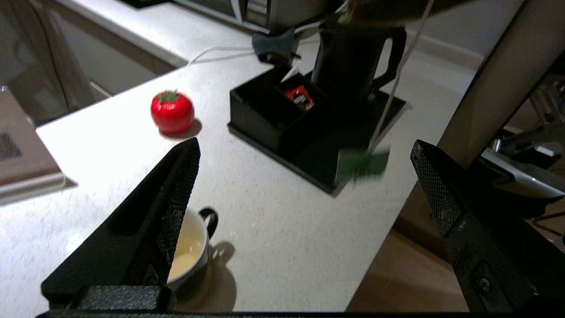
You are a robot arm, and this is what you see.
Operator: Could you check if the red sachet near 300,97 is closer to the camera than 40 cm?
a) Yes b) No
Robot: b) No
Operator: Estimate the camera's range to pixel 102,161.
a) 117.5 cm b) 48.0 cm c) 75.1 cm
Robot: b) 48.0 cm
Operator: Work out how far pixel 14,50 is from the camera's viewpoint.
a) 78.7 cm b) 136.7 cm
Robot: b) 136.7 cm
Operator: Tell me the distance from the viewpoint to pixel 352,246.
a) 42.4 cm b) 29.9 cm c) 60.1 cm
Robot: a) 42.4 cm
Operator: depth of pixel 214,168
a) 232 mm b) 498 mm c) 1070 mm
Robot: b) 498 mm
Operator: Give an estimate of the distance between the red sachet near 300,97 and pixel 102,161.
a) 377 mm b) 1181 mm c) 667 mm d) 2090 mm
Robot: a) 377 mm
